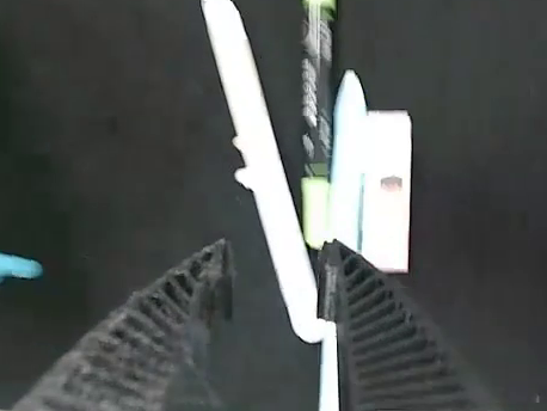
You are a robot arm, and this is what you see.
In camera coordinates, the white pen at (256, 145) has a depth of 21.2 cm.
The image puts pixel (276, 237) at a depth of 21.0 cm.
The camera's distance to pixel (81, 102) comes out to 22.3 cm.
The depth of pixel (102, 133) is 22.2 cm.
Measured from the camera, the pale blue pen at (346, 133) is 21.5 cm away.
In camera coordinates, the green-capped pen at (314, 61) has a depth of 21.7 cm.
